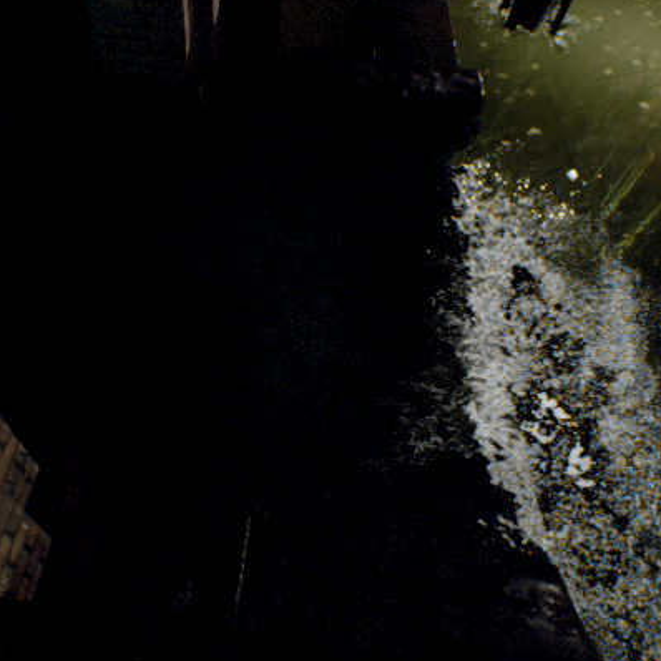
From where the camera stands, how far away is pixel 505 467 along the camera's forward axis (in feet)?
9.89

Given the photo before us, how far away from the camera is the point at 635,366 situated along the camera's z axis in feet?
33.4

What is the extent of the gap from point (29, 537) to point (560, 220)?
1212cm

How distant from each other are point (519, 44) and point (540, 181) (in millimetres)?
4118

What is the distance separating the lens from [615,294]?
10.4 metres

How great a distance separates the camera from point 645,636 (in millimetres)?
7776

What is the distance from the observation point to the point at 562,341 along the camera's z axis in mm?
10104

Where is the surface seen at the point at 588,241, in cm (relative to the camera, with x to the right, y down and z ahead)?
(499, -171, 1140)

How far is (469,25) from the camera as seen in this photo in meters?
16.4

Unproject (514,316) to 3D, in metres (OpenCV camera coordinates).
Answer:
(3.36, -0.22, 10.62)

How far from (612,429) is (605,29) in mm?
8751

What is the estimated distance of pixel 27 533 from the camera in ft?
5.66

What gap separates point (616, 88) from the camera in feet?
38.7

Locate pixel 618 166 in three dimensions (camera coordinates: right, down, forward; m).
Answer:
(5.46, -3.12, 11.30)

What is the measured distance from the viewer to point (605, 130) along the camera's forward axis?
12.0m
